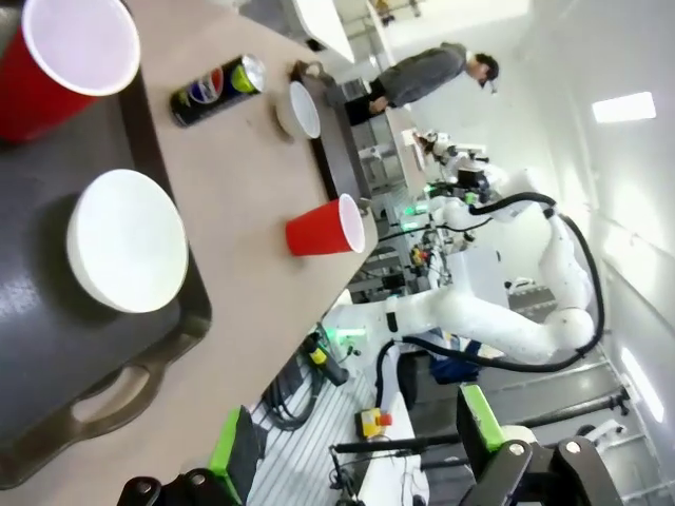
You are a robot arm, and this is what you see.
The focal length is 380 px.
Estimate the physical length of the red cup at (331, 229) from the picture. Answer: 5.3 inches
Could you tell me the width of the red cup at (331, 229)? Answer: 3.0 inches
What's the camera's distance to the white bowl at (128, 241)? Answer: 11.8 inches
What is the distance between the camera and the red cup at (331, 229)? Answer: 23.4 inches
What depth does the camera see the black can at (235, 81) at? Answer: 14.8 inches
